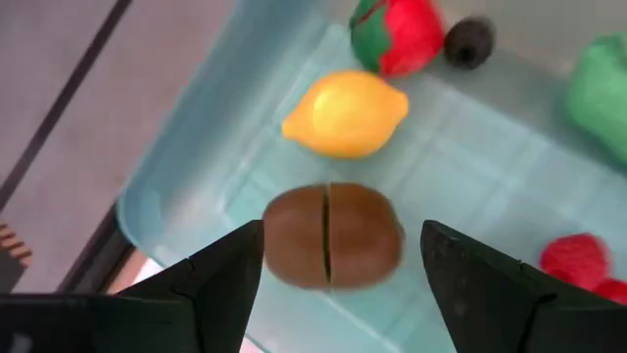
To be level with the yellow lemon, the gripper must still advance 38 millimetres.
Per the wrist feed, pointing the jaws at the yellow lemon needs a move up.
